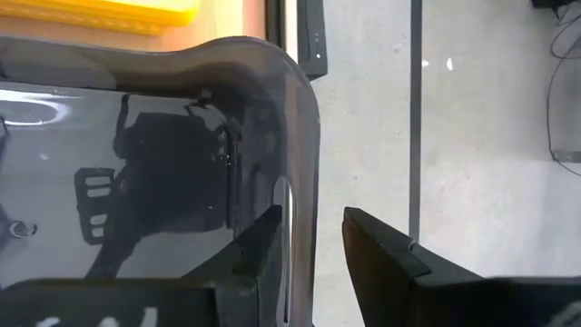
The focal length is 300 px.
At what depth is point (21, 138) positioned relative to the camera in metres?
0.20

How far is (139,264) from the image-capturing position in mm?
227

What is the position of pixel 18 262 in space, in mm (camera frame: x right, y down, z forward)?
(-188, 68, 203)

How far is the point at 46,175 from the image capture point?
20.6 cm

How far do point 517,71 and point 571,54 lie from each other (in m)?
0.45

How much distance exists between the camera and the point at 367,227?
84 millimetres

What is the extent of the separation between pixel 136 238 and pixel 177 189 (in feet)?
0.16

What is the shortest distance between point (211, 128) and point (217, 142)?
1.2cm

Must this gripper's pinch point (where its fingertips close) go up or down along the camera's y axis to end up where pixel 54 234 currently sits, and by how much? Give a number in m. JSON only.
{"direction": "down", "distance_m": 0.031}

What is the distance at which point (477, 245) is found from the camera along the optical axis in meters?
1.40

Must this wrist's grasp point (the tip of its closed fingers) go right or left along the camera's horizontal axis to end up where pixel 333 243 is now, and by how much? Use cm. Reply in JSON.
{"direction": "right", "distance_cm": 16.5}

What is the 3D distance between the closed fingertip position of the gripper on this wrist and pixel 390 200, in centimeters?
118.1

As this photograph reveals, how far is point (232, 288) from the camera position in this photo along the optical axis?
0.134 feet

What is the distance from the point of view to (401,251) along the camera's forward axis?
0.07 m

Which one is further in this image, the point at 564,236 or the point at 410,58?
the point at 564,236

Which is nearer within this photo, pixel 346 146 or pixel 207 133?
pixel 207 133

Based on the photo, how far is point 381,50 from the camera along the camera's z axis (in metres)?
1.17

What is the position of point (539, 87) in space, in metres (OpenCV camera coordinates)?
(1.318, -0.410, 1.520)

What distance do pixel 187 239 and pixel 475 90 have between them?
1.52 metres

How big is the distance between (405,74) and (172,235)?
3.981ft

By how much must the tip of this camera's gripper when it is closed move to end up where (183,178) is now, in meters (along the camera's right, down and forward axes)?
(-0.094, -0.009, 0.124)

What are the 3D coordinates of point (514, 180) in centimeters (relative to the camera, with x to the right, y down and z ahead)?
(115.0, 7.3, 147.6)

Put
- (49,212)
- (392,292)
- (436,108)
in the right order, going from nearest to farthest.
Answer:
(392,292) < (49,212) < (436,108)

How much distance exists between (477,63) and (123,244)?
5.261ft

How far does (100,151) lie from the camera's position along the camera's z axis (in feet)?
0.71

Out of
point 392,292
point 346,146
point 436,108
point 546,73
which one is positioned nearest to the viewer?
point 392,292
